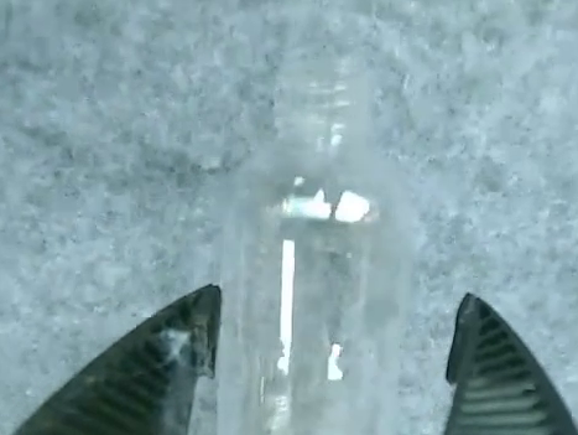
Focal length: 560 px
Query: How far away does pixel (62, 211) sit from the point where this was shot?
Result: It's roughly 13.7 cm from the lens.
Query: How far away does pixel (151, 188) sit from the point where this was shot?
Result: It's roughly 13.8 cm from the lens.
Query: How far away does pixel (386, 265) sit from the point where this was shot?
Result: It's roughly 14.6 cm from the lens.
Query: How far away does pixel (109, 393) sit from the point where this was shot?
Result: It's roughly 9.0 cm from the lens.
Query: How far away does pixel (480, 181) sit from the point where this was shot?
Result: It's roughly 14.6 cm from the lens.
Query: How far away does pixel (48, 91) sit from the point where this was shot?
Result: It's roughly 12.9 cm from the lens.
